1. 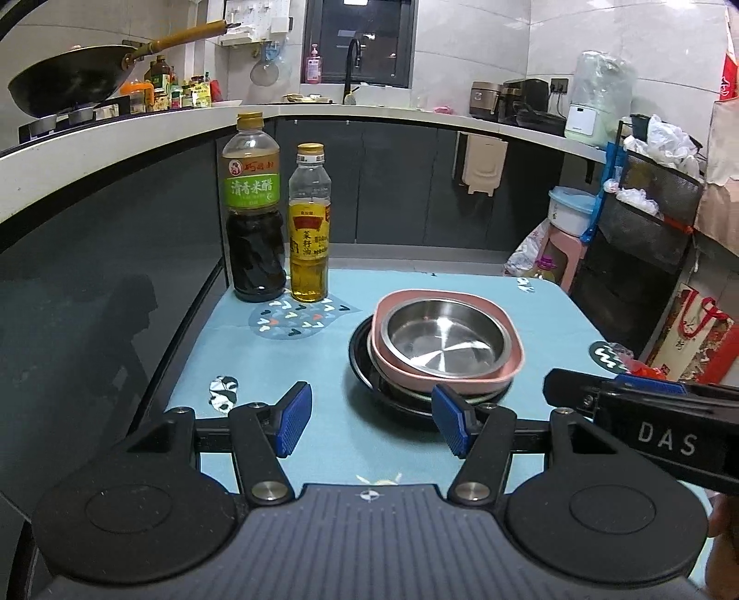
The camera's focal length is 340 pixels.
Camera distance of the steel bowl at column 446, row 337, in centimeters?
33.7 cm.
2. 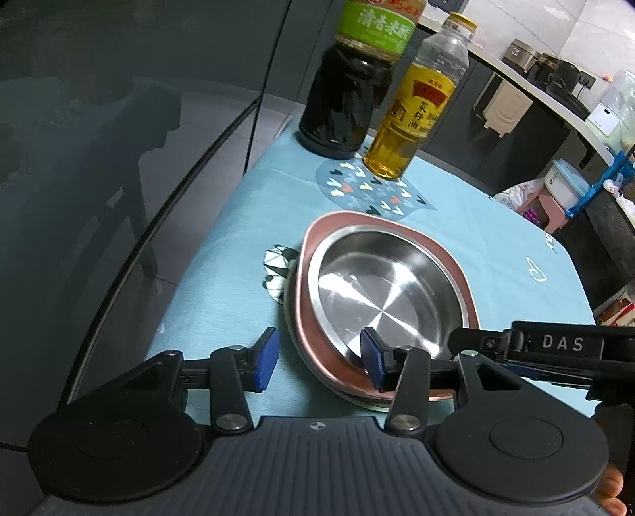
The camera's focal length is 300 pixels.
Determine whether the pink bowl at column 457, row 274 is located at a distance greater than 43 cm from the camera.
No.
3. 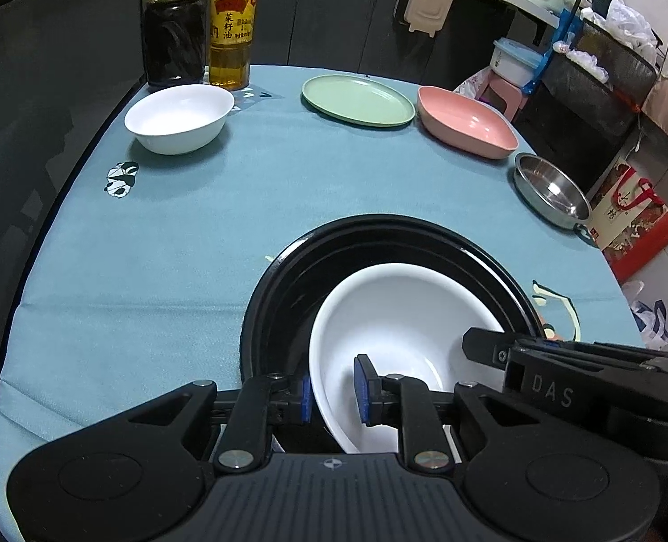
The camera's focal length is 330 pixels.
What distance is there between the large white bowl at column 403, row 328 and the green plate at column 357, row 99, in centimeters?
33.2 cm.
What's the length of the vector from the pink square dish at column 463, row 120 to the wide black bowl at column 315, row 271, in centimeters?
38.1 cm.
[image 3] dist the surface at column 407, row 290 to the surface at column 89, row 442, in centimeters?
15.8 cm.
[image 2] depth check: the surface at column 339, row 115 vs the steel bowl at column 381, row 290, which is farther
The surface at column 339, row 115.
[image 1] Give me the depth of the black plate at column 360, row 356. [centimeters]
33.0 cm.
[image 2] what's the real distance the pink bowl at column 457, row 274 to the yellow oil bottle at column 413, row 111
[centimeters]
17.7 cm.
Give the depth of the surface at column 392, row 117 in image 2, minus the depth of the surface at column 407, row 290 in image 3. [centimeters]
11.0 cm.
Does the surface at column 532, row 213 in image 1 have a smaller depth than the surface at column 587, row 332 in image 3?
No.
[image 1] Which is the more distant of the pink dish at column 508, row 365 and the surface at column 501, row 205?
The surface at column 501, row 205.
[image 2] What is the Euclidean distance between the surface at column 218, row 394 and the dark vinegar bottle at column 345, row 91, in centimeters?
29.2 cm.
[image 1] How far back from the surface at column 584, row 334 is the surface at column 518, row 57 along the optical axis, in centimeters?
115.9 cm.
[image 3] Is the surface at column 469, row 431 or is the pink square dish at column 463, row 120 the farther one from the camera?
The pink square dish at column 463, row 120.
